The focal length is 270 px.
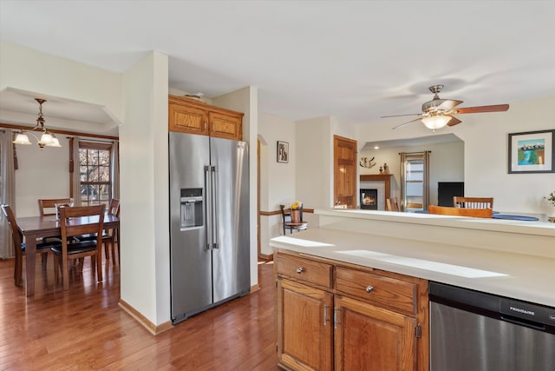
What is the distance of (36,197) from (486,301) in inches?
256

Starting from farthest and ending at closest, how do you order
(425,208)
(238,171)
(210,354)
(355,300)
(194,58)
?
(425,208), (238,171), (194,58), (210,354), (355,300)

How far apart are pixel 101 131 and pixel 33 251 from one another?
9.78 ft

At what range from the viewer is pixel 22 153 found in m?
4.78

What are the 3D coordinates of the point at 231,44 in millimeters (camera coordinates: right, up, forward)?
(-384, 1163, 2230)

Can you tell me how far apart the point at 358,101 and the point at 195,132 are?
2.40 metres

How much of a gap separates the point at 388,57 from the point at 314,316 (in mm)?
2316

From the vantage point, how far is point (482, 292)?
42.6 inches

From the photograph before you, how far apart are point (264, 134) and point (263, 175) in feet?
2.32

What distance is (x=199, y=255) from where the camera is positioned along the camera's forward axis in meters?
2.68

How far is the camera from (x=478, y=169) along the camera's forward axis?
13.9ft

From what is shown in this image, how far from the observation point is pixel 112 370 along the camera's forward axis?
1.88 metres

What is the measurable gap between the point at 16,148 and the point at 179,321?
15.2 feet

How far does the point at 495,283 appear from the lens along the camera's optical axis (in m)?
1.06

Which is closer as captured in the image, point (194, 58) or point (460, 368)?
point (460, 368)

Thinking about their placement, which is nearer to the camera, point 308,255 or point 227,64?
point 308,255

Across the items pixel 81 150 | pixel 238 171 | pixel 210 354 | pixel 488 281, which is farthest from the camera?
pixel 81 150

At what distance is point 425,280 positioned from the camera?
1.23 metres

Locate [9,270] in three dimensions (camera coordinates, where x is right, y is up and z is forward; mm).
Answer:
(-3983, -1265, 4012)

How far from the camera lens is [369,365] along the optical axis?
1.41 m

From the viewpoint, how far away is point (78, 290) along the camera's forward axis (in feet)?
10.6

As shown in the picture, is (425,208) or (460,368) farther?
(425,208)

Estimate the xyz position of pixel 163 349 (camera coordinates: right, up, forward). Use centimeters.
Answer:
(-90, -130, 213)
